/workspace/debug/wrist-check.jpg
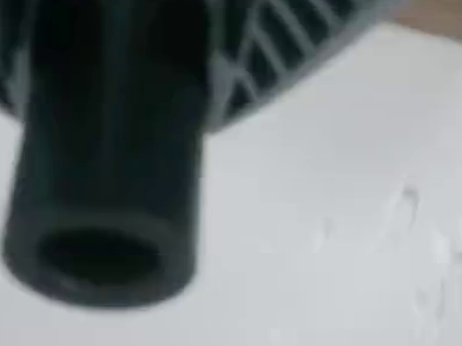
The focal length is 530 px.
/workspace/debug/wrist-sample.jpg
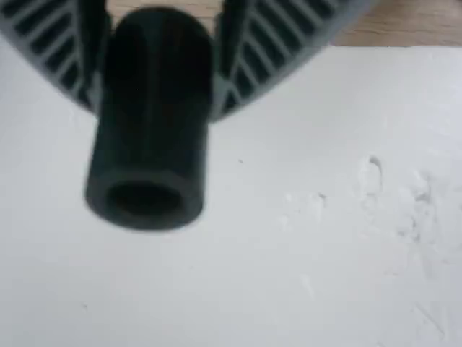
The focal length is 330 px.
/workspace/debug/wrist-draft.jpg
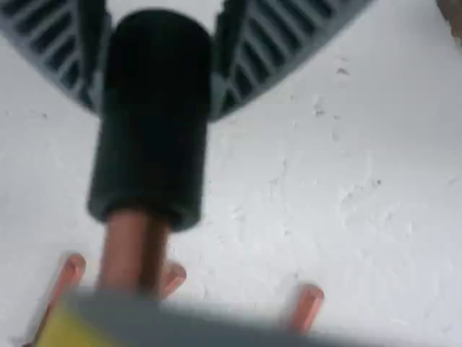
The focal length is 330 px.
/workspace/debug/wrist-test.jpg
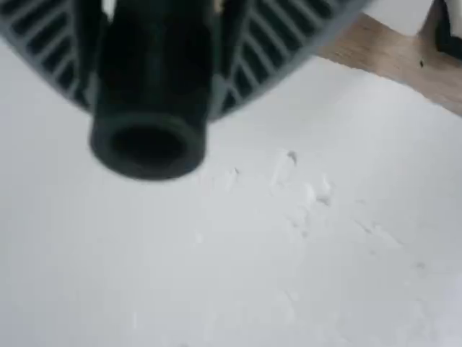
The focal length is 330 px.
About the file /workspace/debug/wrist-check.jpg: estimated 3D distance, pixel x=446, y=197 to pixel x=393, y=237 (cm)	3
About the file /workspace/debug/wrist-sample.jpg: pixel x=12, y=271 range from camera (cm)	22
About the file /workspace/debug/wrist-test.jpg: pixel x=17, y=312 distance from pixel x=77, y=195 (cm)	10
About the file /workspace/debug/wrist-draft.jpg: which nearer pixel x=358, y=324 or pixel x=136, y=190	pixel x=136, y=190
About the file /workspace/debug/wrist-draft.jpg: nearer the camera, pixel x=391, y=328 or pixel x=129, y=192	pixel x=129, y=192
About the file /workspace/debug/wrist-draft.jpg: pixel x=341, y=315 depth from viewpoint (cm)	21
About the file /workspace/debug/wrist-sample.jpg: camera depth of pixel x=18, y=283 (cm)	22
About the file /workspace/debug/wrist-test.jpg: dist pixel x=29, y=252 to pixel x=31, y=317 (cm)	5
